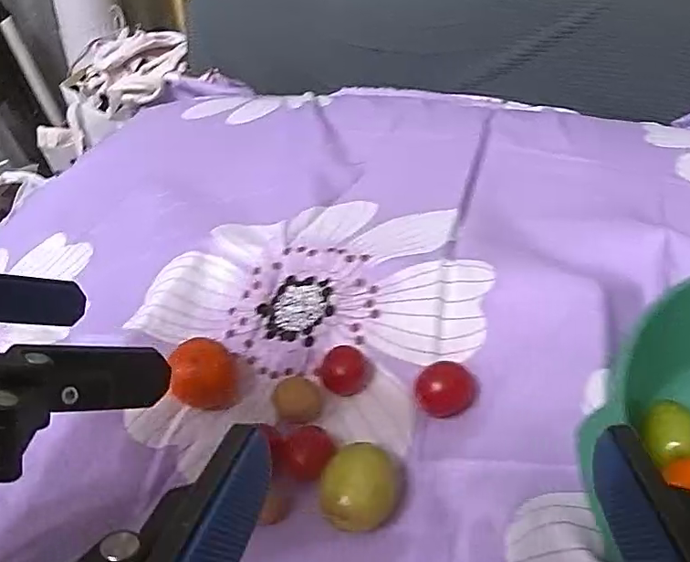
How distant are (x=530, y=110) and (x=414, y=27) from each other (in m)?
0.181

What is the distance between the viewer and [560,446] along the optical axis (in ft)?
0.768

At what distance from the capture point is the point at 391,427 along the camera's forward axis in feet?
0.958

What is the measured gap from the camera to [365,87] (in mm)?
691

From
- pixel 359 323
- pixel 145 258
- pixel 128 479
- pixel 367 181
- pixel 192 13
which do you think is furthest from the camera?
pixel 192 13

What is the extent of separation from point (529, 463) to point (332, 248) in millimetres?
196

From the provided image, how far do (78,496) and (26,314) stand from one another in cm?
11.6

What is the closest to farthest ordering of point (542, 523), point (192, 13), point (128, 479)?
point (542, 523) < point (128, 479) < point (192, 13)

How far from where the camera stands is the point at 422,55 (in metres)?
0.646

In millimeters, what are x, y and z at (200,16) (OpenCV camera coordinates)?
(-229, -390, 759)

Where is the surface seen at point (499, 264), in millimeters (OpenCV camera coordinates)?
(95, -10, 336)

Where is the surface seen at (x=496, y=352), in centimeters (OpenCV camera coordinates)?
(8.3, 4.0, 30.1)

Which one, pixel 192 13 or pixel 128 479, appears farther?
pixel 192 13

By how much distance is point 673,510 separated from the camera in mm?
75

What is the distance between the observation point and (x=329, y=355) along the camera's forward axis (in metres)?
0.315

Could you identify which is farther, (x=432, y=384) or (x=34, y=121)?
(x=34, y=121)

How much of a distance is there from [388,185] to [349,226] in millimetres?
82

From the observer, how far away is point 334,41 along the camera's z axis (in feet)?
2.251

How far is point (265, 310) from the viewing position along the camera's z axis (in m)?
0.361

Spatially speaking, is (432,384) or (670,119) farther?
(670,119)

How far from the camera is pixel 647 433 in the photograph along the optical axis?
0.763 ft

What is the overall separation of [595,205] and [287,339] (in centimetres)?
26.2

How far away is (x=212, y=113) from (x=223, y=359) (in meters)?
0.445
